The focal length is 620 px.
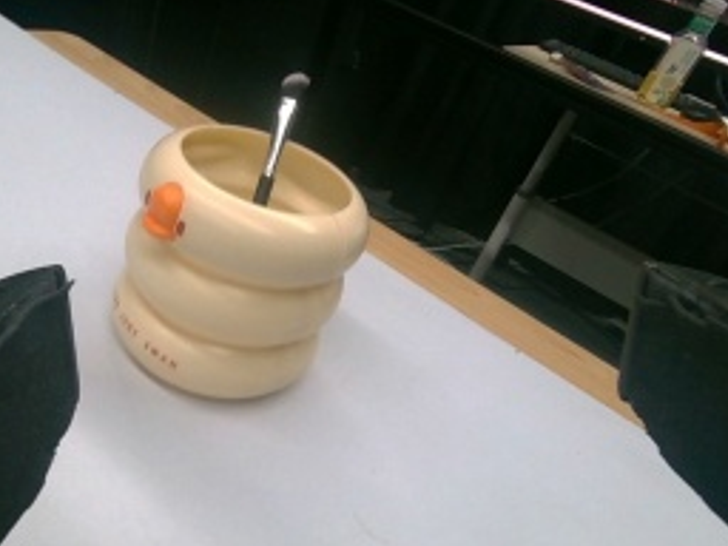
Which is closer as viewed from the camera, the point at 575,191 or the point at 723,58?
the point at 723,58

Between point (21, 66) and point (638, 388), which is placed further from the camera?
point (21, 66)

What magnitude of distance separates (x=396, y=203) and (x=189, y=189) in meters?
2.09

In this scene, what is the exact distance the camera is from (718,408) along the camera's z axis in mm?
79

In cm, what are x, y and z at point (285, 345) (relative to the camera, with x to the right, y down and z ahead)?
(-3.6, 3.2, 27.7)

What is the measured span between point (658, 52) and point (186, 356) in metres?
1.62

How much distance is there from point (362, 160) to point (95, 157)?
1880 millimetres

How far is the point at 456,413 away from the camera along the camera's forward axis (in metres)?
0.35

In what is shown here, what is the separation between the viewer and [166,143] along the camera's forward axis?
0.838ft

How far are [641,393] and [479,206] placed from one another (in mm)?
2171

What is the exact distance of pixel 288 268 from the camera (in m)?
0.24

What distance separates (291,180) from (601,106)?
2.935ft

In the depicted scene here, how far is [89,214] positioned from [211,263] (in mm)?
168

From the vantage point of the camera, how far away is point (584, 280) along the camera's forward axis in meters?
1.79

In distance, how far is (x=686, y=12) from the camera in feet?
4.81

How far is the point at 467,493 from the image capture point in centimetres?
30.1

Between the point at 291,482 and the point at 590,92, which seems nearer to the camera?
the point at 291,482

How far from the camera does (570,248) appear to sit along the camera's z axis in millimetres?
1767

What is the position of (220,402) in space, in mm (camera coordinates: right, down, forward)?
(-67, 60, 282)

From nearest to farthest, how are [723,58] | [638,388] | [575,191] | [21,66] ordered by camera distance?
[638,388]
[21,66]
[723,58]
[575,191]

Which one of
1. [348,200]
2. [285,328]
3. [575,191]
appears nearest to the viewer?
[285,328]

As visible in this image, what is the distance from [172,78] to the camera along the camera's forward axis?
1.55 m

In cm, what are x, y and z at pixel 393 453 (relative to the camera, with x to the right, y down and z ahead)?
(1.3, 8.6, 30.2)
